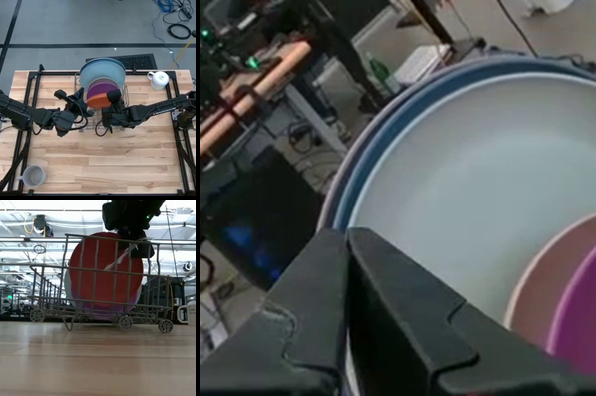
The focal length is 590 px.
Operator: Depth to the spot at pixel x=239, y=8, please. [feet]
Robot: 8.7 feet
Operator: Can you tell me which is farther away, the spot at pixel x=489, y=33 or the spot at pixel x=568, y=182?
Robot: the spot at pixel x=489, y=33
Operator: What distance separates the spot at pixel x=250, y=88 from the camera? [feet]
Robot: 7.3 feet
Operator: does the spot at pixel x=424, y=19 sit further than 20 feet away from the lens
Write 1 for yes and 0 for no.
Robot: 0
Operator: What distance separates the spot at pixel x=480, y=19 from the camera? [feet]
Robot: 11.3 feet
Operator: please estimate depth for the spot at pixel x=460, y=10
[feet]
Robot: 12.0 feet
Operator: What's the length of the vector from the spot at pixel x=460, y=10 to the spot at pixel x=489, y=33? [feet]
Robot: 1.6 feet
